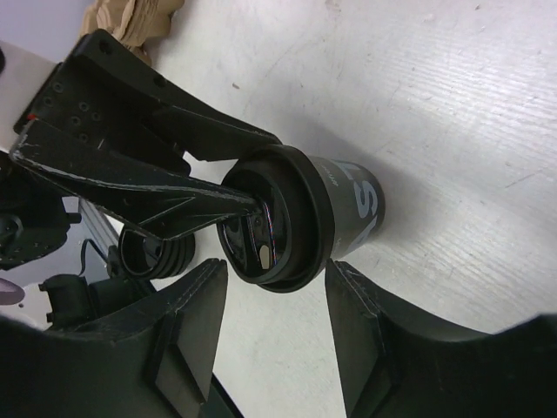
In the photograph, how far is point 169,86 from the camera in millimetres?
198

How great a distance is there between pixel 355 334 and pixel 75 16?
0.709 m

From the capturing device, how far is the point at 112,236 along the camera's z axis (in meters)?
0.655

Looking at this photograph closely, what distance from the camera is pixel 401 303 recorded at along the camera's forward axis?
0.299 feet

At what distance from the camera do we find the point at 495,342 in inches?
1.58

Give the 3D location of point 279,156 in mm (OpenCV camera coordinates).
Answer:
(2, -28, 187)

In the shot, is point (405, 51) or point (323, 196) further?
point (405, 51)

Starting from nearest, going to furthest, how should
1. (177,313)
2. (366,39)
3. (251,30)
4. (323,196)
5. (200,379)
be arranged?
1. (177,313)
2. (200,379)
3. (323,196)
4. (366,39)
5. (251,30)

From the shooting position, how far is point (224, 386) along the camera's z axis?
434 mm

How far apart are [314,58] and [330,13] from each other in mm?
34

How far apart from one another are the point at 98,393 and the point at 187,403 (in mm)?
46

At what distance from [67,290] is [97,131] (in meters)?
0.410

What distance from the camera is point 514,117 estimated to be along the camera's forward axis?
0.191m

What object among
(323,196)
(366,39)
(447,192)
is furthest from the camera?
(366,39)

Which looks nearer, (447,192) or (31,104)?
(31,104)

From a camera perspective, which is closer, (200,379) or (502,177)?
(200,379)

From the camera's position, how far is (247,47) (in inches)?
13.07

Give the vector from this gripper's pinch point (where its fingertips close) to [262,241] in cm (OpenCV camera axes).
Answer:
(-0.5, 0.0, 4.5)

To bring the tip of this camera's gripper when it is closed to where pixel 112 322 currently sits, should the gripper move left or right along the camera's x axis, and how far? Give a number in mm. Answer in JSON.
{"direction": "left", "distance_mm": 33}

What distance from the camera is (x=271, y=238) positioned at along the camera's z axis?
0.186 m

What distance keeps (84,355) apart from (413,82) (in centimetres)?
24.0

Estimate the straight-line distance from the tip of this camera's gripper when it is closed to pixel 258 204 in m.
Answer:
0.046

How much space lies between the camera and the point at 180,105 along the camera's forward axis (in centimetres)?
19.7

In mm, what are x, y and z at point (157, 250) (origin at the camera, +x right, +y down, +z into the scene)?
(-147, 52, 421)

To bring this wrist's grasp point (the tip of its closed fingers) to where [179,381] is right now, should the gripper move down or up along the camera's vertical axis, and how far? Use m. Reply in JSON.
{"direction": "down", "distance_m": 0.024}

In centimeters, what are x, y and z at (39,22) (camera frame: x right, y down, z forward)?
(-38.8, -30.4, 55.6)

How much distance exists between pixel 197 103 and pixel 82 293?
0.455m
